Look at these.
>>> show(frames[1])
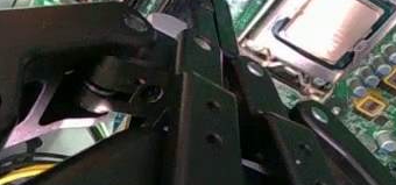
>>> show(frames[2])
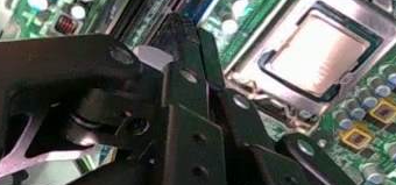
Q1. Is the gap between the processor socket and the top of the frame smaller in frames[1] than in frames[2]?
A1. Yes.

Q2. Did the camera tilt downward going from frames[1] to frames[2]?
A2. No.

